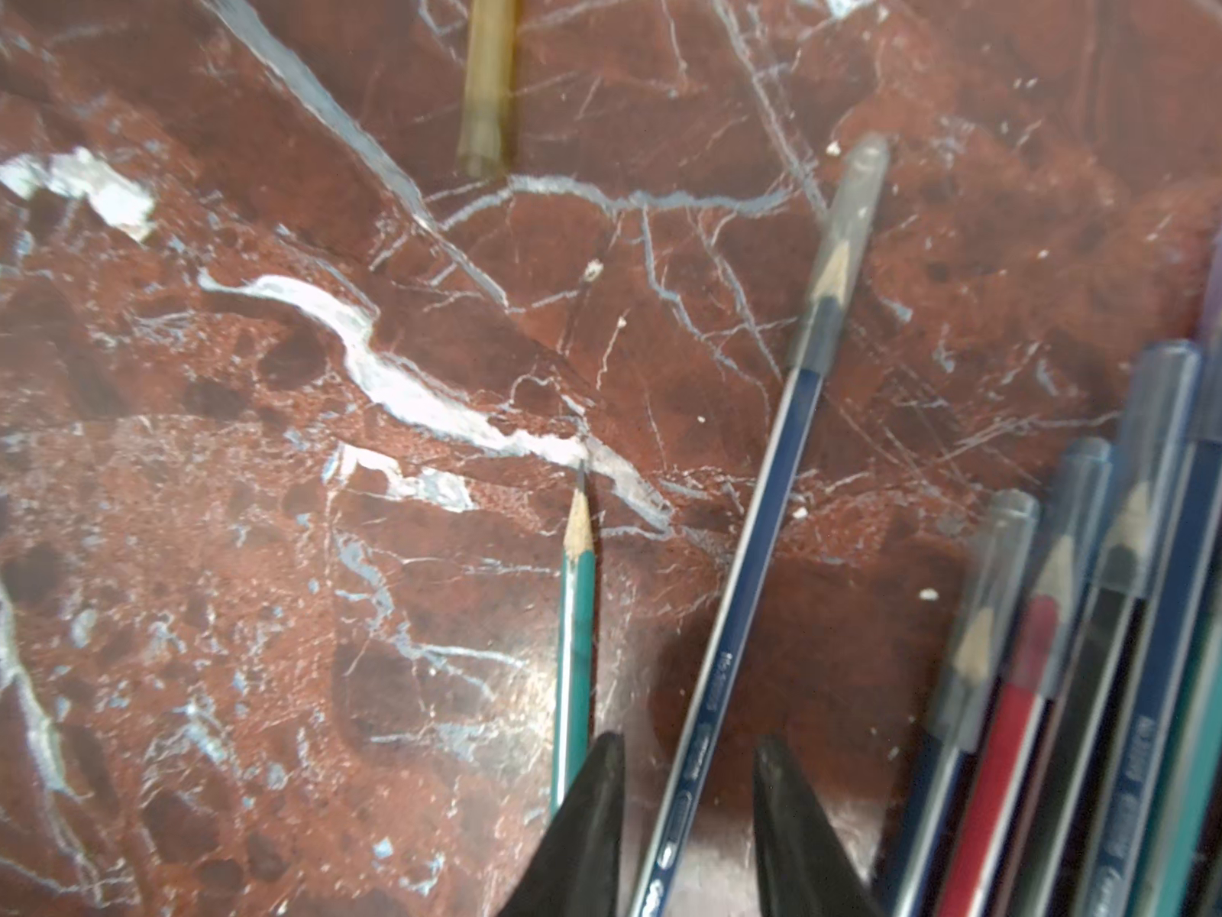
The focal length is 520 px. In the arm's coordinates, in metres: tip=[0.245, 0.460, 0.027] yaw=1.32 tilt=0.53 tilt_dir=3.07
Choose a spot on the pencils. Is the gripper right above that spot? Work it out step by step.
Pencils: at (1158, 635)
Where the gripper would land: (696, 723)
Error right in the picture: about 0.088 m
Error up in the picture: about 0.022 m
Picture right, in the arm's axes = (cos(yaw), sin(yaw)) = (cos(1.32), sin(1.32)) = (0.248, 0.969)
Picture up, in the arm's axes = (-sin(yaw), cos(yaw)) = (-0.969, 0.248)
Move = error right * picture right + error up * picture up = 0.088 * (0.248, 0.969) + 0.022 * (-0.969, 0.248) = (0.001, 0.091) m
Goal = tip + move = (0.245, 0.460) + (0.001, 0.091) = (0.246, 0.551) m
Length of the move = sqrt(0.001^2 + 0.091^2) = 0.091 m
Lined up (within 0.02 m)? 0.091 >= 0.02, so no
